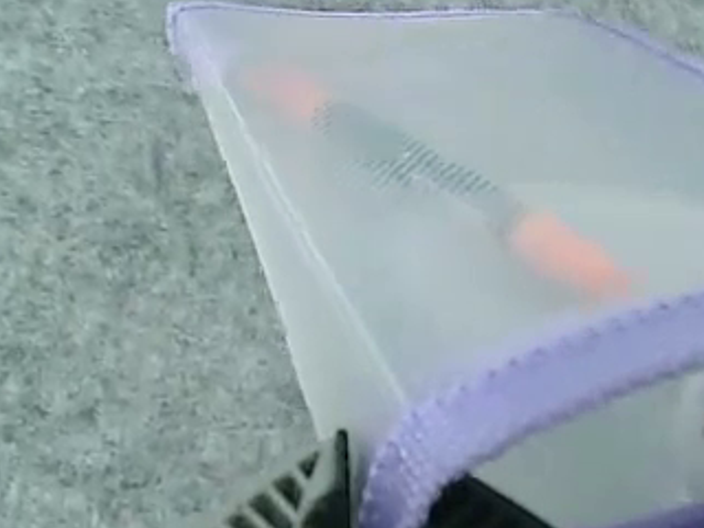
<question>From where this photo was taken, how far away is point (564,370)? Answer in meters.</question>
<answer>0.11 m</answer>
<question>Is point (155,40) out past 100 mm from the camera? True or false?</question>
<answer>true</answer>
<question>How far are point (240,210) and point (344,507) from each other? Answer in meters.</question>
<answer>0.17 m</answer>
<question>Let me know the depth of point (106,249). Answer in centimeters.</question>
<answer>27 cm</answer>
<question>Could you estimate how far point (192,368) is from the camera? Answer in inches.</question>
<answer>11 in</answer>
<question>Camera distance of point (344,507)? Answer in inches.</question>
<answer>5 in</answer>
